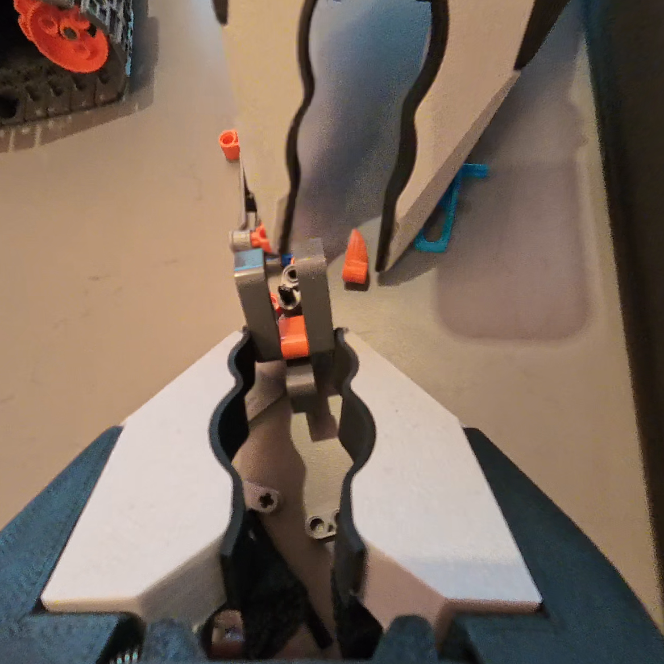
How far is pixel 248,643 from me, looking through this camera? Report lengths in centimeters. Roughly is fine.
13 centimeters.
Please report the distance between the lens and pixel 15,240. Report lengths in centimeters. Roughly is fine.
20 centimeters.
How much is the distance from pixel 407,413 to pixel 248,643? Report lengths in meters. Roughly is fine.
0.10 meters.
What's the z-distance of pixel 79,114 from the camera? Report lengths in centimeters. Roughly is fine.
22 centimeters.
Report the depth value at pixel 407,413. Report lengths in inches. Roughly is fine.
4 inches.
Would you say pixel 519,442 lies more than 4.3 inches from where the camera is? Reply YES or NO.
YES.
